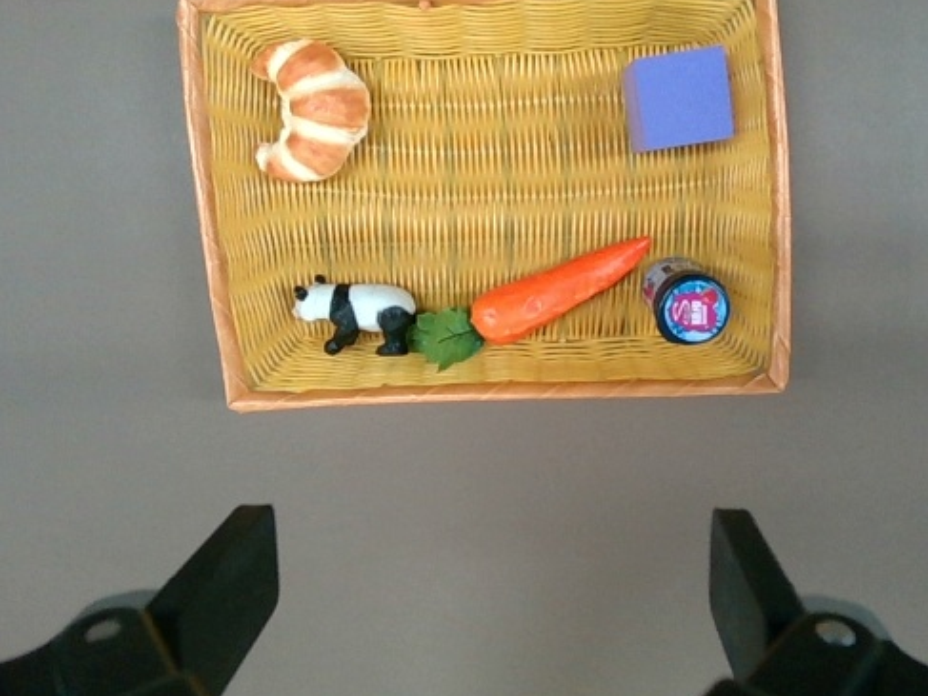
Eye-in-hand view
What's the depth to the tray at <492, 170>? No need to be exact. about 55 centimetres
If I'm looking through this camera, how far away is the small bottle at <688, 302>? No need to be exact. about 48 centimetres
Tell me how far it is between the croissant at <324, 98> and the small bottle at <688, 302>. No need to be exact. about 28 centimetres
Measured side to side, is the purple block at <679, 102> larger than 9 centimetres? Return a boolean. false
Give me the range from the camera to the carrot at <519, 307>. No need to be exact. about 53 centimetres
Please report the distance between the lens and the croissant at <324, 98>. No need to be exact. about 50 centimetres
